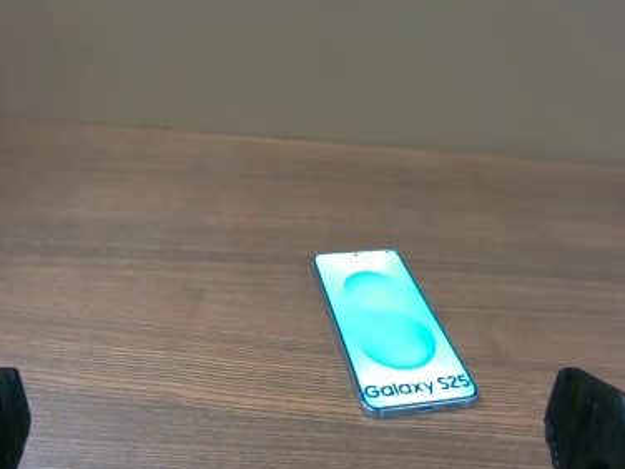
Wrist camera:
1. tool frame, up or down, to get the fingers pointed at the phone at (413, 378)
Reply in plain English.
It's down in the gripper's frame.
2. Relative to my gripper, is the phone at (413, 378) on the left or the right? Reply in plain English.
Right, as far as I can tell.
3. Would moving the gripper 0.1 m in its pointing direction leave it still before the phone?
yes
